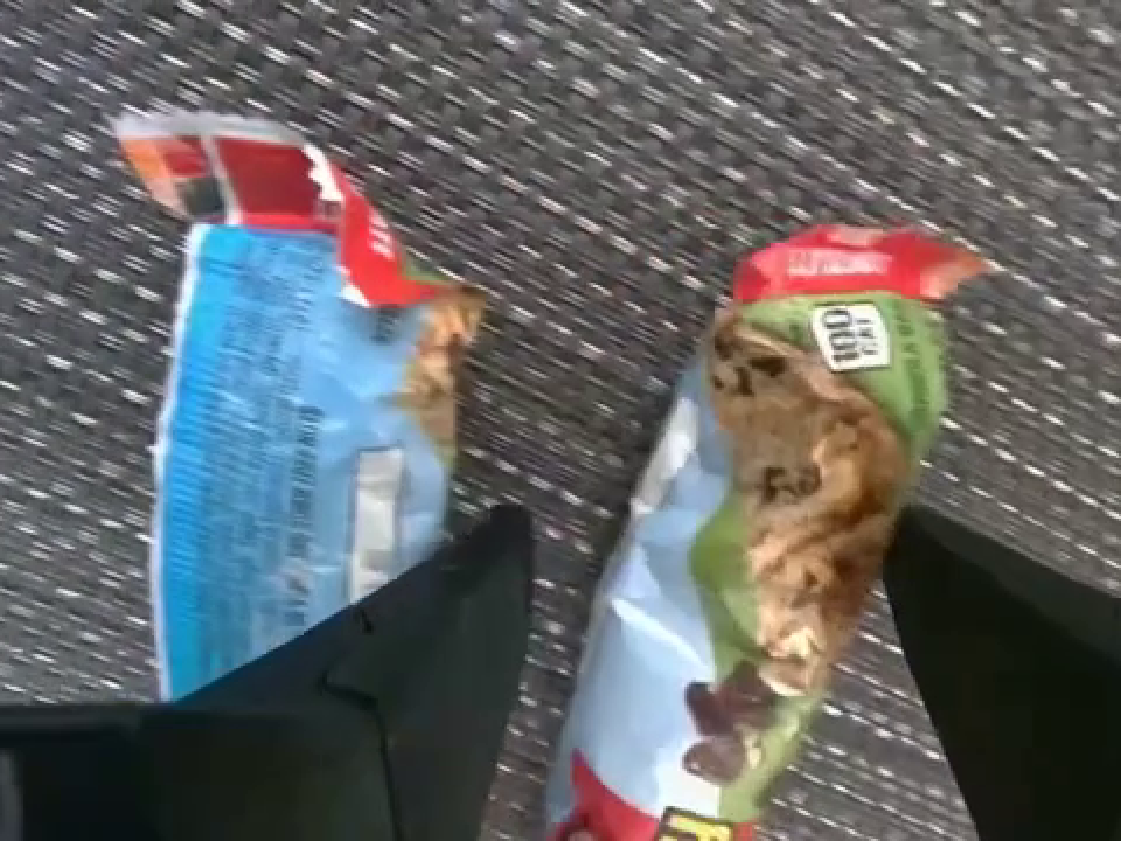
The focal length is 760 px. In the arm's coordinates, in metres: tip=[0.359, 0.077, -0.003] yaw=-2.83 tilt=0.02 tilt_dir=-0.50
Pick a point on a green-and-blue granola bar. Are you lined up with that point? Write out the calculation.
Green-and-blue granola bar: at (781, 526)
Spot straight below the gripper: (727, 543)
Offset right in the picture ≈ 0.005 m
Offset up in the picture ≈ 0.011 m
Picture right, in the arm's axes = (cos(yaw), sin(yaw)) = (cos(-2.83), sin(-2.83)) = (-0.952, -0.307)
Picture up, in the arm's axes = (-sin(yaw), cos(yaw)) = (0.307, -0.952)
Move = offset right * picture right + offset up * picture up = 0.005 * (-0.952, -0.307) + 0.011 * (0.307, -0.952) = (-0.001, -0.012) m
Goal = tip + move = (0.359, 0.077) + (-0.001, -0.012) = (0.358, 0.065) m
Length of the move = sqrt((-0.001)^2 + (-0.012)^2) = 0.012 m
Lined up (within 0.02 m)? 0.012 < 0.02, so yes
